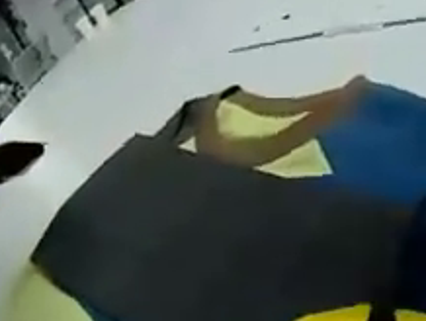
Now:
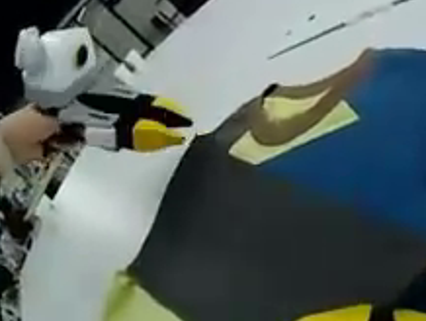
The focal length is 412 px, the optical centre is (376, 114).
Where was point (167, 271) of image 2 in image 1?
[70, 274]
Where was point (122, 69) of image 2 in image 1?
[83, 23]
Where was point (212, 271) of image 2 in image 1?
[116, 297]
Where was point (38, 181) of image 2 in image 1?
out of view
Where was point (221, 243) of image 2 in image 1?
[131, 267]
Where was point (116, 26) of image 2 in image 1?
out of view
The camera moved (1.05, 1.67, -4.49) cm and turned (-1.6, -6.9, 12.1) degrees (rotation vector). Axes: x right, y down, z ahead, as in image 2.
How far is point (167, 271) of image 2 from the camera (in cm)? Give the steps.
In image 1: (70, 274)
Lens distortion: too large to triangulate
Estimated depth ≈ 26.7 cm
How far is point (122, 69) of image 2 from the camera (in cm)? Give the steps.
In image 1: (83, 23)
Lens distortion: too large to triangulate
Estimated depth ≈ 154.8 cm
